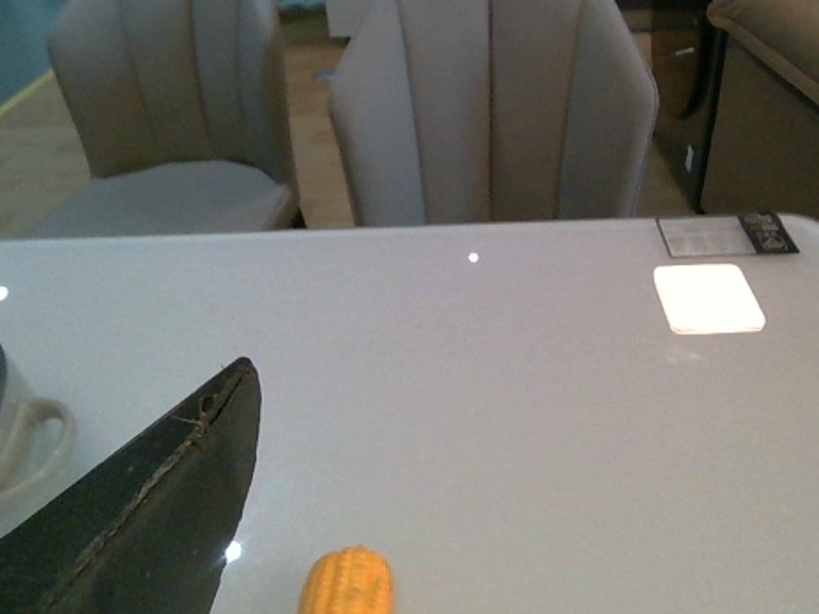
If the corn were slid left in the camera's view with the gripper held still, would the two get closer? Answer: No
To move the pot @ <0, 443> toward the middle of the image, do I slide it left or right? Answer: Right
